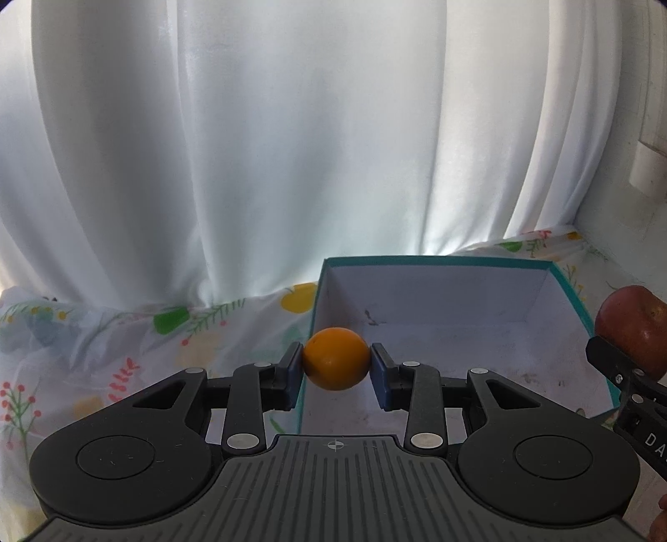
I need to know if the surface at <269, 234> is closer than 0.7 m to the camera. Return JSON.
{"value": true}
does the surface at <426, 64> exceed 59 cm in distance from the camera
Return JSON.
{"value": false}
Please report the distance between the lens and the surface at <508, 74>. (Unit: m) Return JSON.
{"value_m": 0.295}
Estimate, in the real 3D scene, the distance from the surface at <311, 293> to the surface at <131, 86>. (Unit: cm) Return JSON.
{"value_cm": 35.6}
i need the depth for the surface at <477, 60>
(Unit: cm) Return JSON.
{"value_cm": 28.2}
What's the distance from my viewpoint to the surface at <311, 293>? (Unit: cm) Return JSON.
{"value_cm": 44.7}
